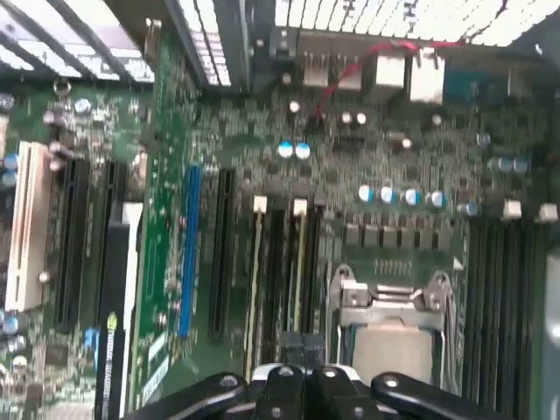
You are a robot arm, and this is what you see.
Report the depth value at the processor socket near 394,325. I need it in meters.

0.189 m

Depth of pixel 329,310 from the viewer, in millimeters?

192 mm

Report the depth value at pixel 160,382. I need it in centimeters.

15.2 cm

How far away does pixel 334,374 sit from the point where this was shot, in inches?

4.4 in

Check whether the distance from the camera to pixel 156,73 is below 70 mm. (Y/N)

N

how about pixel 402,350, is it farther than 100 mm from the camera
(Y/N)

Y

